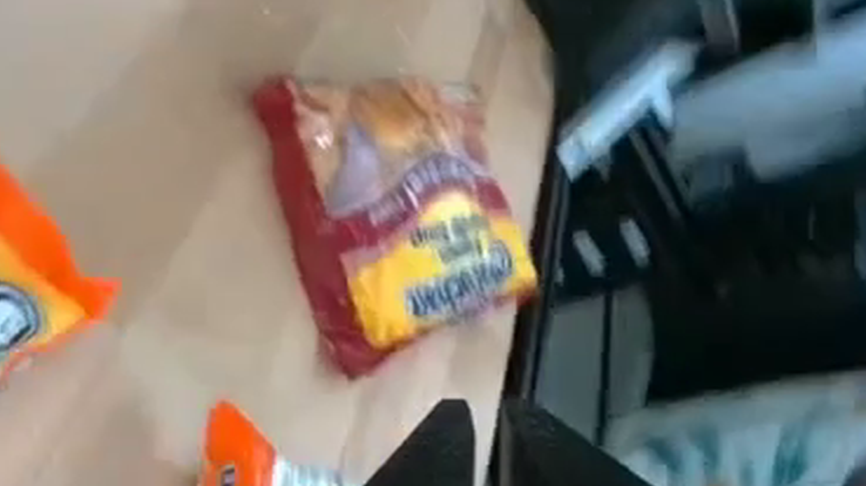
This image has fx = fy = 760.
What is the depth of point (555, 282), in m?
0.490
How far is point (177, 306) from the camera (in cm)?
25.1
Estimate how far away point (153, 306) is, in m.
0.243
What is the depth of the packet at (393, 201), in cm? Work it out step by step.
Physical span ≈ 10.4 cm
Edges: (355, 87), (435, 327)
Span in the image = √((435 - 355)² + (327 - 87)²) = 253 px
Depth = focal length × physical span / span in the image = 760 × 10.4 / 253 = 31.2 cm
